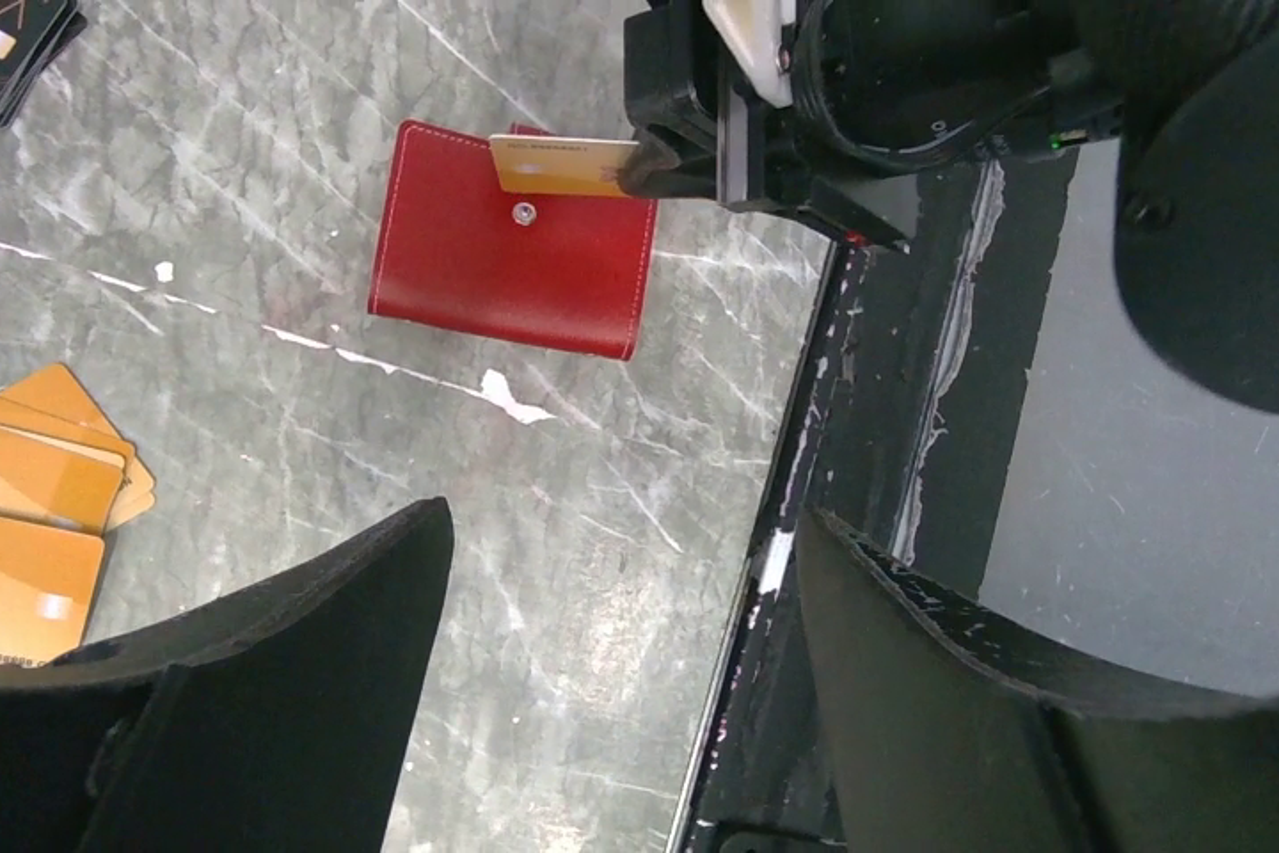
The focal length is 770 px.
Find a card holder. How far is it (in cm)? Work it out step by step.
Pixel: (537, 283)
Edges: (383, 215), (646, 268)
Apparent size = sqrt((646 - 383)^2 + (268 - 215)^2) = 268 px
Actual size ≈ 10.4 cm
Distance = focal length * actual size / apparent size = 770 * 10.4 / 268 = 29.9 cm
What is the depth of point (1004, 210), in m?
0.389
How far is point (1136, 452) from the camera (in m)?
0.419
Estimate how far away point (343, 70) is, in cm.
29.8
